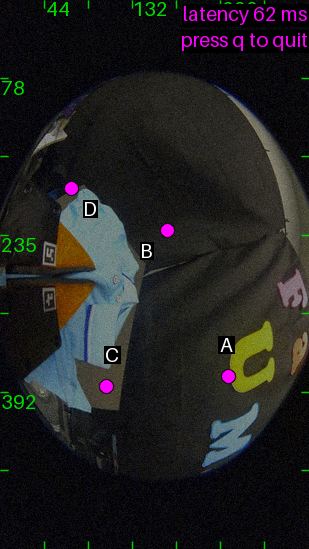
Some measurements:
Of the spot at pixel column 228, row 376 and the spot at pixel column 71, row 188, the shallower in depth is the spot at pixel column 228, row 376.
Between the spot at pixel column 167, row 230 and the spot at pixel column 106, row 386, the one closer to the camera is the spot at pixel column 106, row 386.
